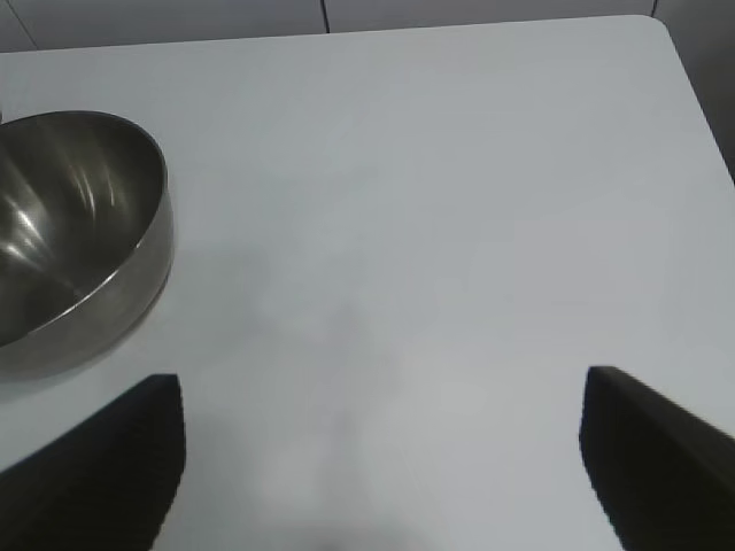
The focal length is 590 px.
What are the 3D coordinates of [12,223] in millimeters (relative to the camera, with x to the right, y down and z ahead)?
(-270, -30, 447)

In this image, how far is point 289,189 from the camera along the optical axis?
487 millimetres

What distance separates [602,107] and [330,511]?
0.411m

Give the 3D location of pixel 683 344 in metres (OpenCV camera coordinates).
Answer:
(0.196, 0.051, 0.372)

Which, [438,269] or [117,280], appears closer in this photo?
[117,280]

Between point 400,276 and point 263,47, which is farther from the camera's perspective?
point 263,47

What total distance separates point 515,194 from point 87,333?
319 mm

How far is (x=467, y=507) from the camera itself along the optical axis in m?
0.316

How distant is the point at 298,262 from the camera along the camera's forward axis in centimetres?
43.6

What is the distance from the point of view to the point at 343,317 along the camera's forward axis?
1.319 feet

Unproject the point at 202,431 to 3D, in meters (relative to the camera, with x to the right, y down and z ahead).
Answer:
(-0.101, 0.101, 0.354)

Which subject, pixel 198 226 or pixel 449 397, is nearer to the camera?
pixel 449 397

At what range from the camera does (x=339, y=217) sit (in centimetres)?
46.3

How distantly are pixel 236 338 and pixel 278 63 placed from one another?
33.4 cm

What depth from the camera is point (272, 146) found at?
0.525 m

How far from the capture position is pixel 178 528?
1.044ft

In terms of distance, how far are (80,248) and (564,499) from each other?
0.378 m

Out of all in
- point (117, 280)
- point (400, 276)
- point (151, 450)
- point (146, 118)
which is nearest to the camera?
point (151, 450)

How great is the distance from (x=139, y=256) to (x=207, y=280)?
8.1 centimetres

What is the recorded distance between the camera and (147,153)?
413mm

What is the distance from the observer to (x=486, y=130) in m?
0.520

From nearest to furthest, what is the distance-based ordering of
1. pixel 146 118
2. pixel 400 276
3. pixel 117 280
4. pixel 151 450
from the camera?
pixel 151 450, pixel 117 280, pixel 400 276, pixel 146 118

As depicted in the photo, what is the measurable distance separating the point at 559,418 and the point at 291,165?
0.977 feet
